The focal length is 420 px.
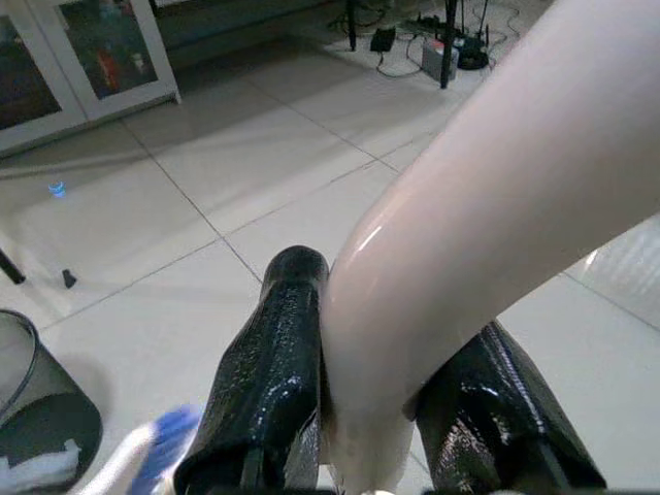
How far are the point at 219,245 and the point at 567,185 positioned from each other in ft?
3.125

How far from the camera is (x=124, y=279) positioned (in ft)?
3.050

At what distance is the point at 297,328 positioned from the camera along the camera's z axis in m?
0.063

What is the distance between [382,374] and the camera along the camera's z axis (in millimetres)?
63

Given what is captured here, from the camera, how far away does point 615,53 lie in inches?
2.53

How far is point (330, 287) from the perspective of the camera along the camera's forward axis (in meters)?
0.063

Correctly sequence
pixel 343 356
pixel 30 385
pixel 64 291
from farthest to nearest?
1. pixel 64 291
2. pixel 30 385
3. pixel 343 356

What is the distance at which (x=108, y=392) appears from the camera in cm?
76.2

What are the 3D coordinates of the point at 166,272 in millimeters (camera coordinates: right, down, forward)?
(-362, 64, 933)

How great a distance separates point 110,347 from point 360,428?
884 mm

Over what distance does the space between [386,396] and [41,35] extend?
4.971 ft

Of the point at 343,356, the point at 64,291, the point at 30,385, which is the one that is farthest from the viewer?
the point at 64,291

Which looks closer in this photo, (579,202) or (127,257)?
(579,202)

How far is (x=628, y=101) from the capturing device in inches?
2.51

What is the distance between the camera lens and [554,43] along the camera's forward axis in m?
0.070

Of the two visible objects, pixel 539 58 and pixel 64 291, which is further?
pixel 64 291

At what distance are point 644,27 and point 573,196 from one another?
0.027 meters

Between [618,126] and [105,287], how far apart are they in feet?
3.332

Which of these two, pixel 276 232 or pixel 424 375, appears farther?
pixel 276 232

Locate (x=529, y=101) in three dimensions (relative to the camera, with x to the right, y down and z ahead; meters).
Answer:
(0.034, -0.024, 0.070)

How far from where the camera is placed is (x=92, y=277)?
3.093 ft

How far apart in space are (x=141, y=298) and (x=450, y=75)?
121.8cm

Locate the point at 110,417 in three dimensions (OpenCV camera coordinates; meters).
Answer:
(-0.382, 0.303, 0.734)
